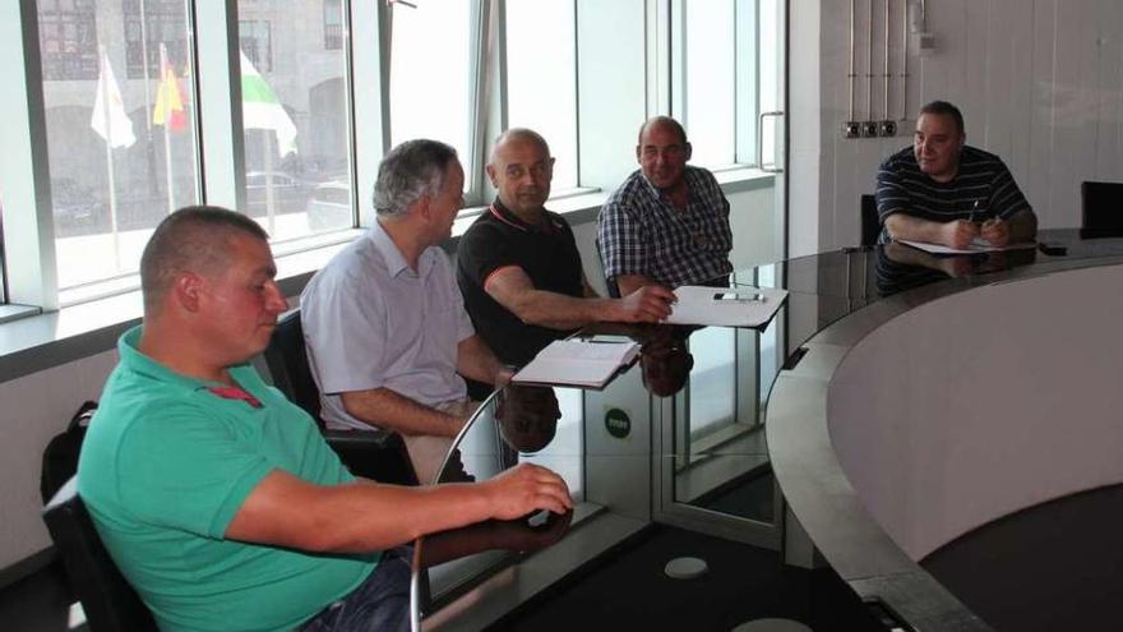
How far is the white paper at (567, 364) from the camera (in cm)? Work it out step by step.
Opposite edges: (511, 380), (640, 346)
True size ≈ 27.6 cm
Size in pixels = sqrt((640 - 511)^2 + (380 - 346)^2) = 133 px
Focal length ≈ 1180 px
Depth = focal length * true size / size in pixels = 1180 * 27.6 / 133 = 244.9 cm
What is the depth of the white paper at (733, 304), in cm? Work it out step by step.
Opposite edges: (672, 304), (780, 308)
True size ≈ 27.3 cm
Size in pixels = sqrt((780 - 672)^2 + (308 - 304)^2) = 108 px
Depth = focal length * true size / size in pixels = 1180 * 27.3 / 108 = 298.3 cm
